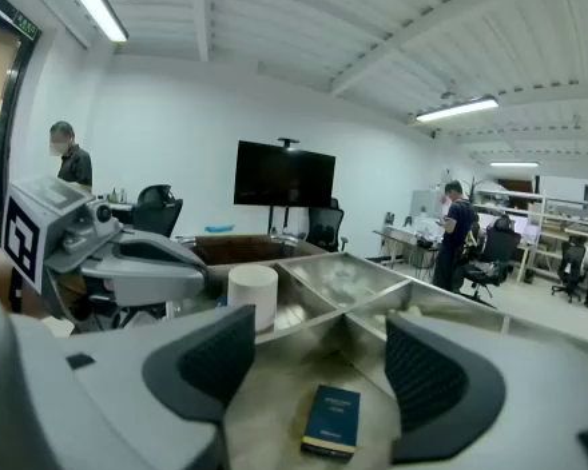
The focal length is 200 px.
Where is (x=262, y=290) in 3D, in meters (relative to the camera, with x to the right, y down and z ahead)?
(-0.051, 0.089, 0.326)

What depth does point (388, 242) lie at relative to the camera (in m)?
3.303

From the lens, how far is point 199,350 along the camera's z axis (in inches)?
2.36

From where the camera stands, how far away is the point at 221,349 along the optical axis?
71 millimetres

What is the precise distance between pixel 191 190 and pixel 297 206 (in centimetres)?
133.9

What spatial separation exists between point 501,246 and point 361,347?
2.742 m

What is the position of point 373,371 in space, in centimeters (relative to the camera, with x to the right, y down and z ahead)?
(10.6, 19.7, 24.8)

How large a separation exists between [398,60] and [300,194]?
2000 mm

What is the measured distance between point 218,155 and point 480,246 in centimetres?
355.2

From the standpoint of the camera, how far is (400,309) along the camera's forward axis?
41.8cm

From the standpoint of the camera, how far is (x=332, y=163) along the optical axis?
2487 mm

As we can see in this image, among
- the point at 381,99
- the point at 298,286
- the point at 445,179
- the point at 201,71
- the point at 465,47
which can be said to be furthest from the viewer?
the point at 445,179

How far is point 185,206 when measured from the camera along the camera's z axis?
240.7 centimetres

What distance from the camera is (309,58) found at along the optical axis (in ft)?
6.423

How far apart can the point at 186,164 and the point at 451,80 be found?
3.490 m

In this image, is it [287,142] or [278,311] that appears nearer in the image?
[278,311]

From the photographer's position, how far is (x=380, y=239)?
10.743 feet

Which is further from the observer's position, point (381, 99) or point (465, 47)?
point (381, 99)

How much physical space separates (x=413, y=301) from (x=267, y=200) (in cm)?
220.8

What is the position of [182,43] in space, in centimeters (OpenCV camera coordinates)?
(-146.3, -226.2, 171.1)

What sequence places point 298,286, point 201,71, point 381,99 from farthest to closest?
point 381,99, point 201,71, point 298,286

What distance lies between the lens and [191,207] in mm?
2431

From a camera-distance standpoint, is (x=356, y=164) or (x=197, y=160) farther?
(x=356, y=164)
